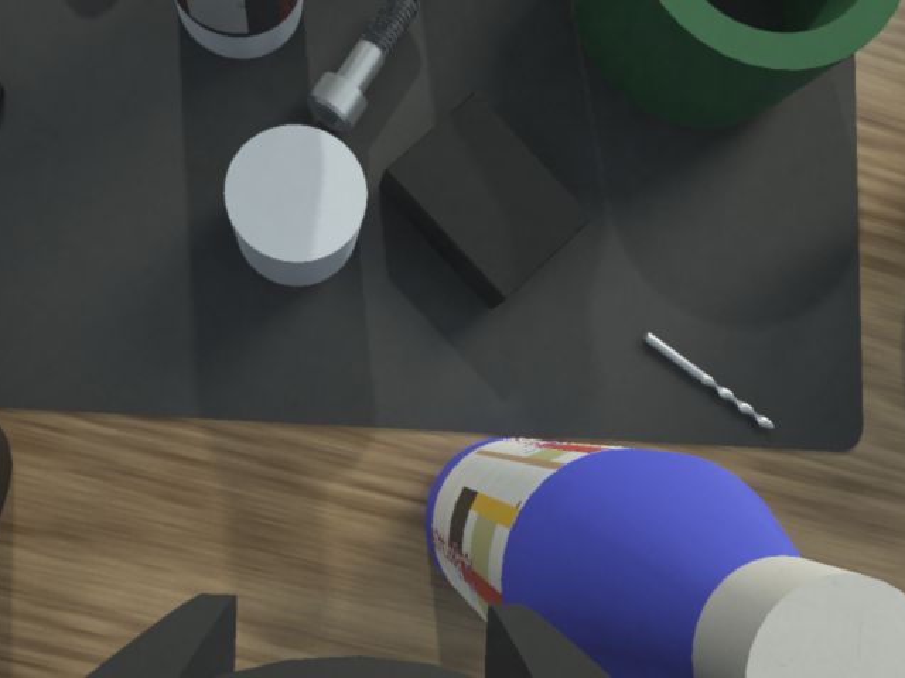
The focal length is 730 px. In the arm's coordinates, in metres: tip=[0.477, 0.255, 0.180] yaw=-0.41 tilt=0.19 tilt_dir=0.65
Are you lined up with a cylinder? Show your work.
Cylinder: pixel (296, 204)
Spot straight below the gripper: (331, 530)
Gap right in the picture ≈ -0.017 m
Gap up in the picture ≈ 0.103 m
Picture right, in the arm's axes = (cos(yaw), sin(yaw)) = (cos(-0.41), sin(-0.41)) = (0.917, -0.399)
Picture up, in the arm's axes = (-sin(yaw), cos(yaw)) = (0.399, 0.917)
Move = gap right × picture right + gap up × picture up = -0.017 × (0.917, -0.399) + 0.103 × (0.399, 0.917) = (0.026, 0.101) m
Target = tip + move = (0.477, 0.255) + (0.026, 0.101) = (0.503, 0.356) m
Length of the move = √(0.026² + 0.101²) = 0.104 m
Lined up (within 0.02 m)? 0.104 ≥ 0.02, so no
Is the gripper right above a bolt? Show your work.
Bolt: pixel (361, 68)
Spot straight below the gripper: (331, 530)
Gap right in the picture ≈ 0.002 m
Gap up in the picture ≈ 0.160 m
Picture right, in the arm's axes = (cos(yaw), sin(yaw)) = (cos(-0.41), sin(-0.41)) = (0.917, -0.399)
Picture up, in the arm's axes = (-sin(yaw), cos(yaw)) = (0.399, 0.917)
Move = gap right × picture right + gap up × picture up = 0.002 × (0.917, -0.399) + 0.160 × (0.399, 0.917) = (0.066, 0.146) m
Target = tip + move = (0.477, 0.255) + (0.066, 0.146) = (0.543, 0.401) m
Length of the move = √(0.066² + 0.146²) = 0.160 m
Lined up (within 0.02 m)? 0.160 ≥ 0.02, so no
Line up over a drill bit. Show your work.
Drill bit: pixel (704, 377)
Spot straight below the gripper: (331, 530)
Gap right in the picture ≈ 0.135 m
Gap up in the picture ≈ 0.060 m
Picture right, in the arm's axes = (cos(yaw), sin(yaw)) = (cos(-0.41), sin(-0.41)) = (0.917, -0.399)
Picture up, in the arm's axes = (-sin(yaw), cos(yaw)) = (0.399, 0.917)
Move = gap right × picture right + gap up × picture up = 0.135 × (0.917, -0.399) + 0.060 × (0.399, 0.917) = (0.148, 0.001) m
Target = tip + move = (0.477, 0.255) + (0.148, 0.001) = (0.625, 0.256) m
Length of the move = √(0.148² + 0.001²) = 0.148 m
Lined up already (within 0.02 m)? 0.148 ≥ 0.02, so no
